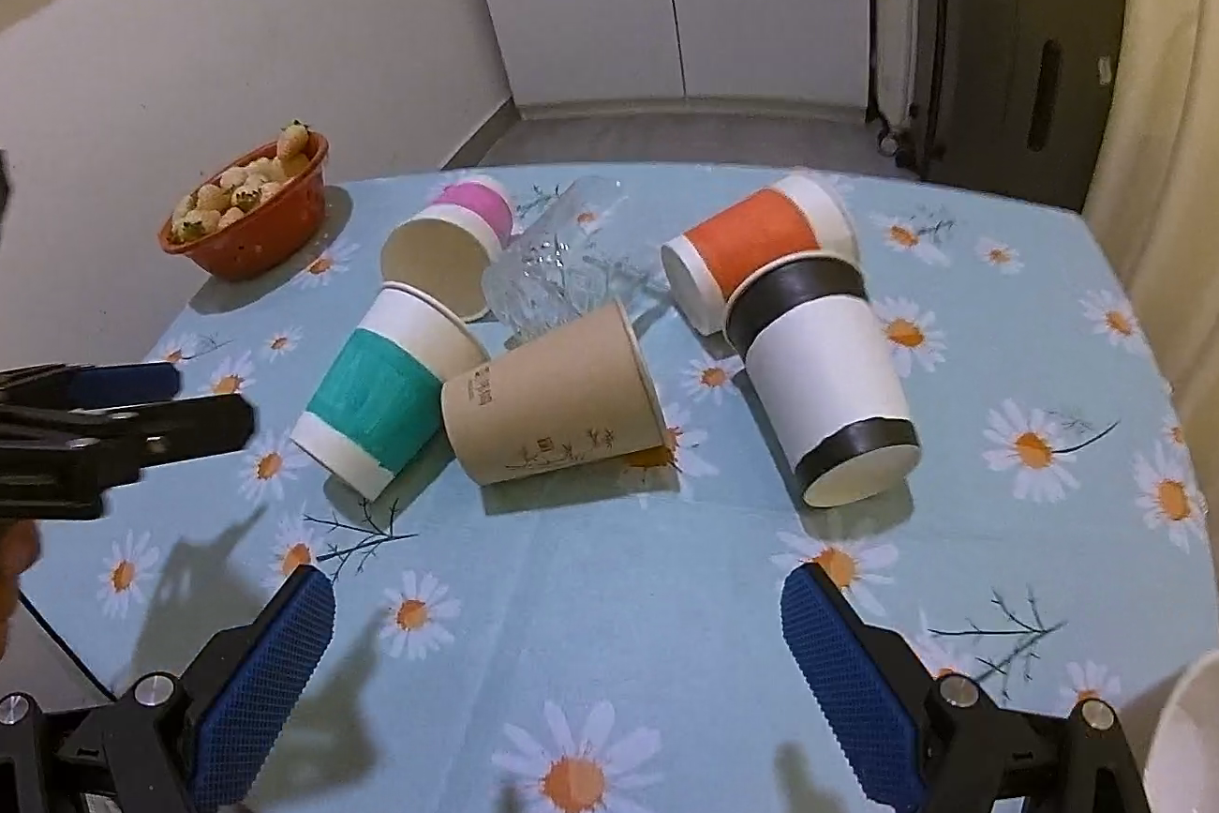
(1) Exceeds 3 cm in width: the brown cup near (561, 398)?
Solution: Yes.
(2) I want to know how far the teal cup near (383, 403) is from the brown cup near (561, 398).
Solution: Somewhere around 8.5 cm.
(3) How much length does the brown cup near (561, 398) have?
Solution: Approximately 8.7 cm.
